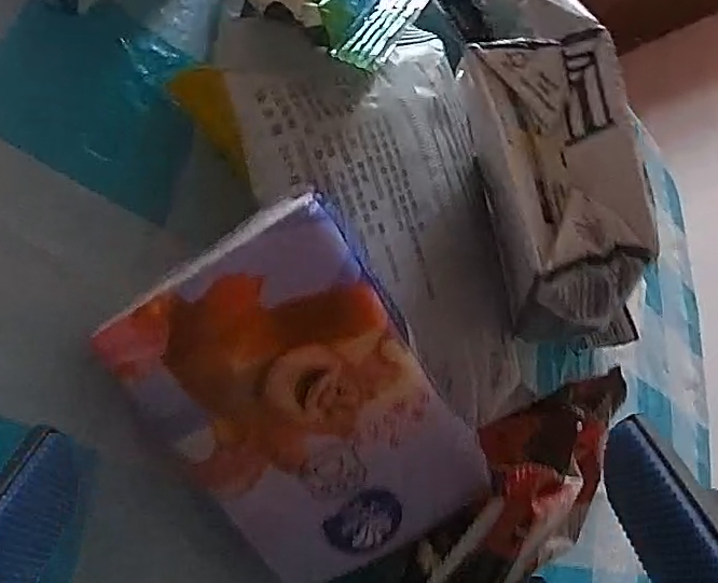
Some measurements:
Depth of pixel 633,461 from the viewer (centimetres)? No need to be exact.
The camera is 10 centimetres from pixel 633,461.
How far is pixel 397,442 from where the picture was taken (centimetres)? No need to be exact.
It's roughly 12 centimetres from the lens.
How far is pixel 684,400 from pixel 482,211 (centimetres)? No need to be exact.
It comes to 30 centimetres.
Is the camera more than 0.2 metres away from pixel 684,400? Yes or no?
Yes
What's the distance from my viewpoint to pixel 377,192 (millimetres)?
Roughly 157 millimetres.
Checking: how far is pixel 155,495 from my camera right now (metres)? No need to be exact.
Approximately 0.13 metres.
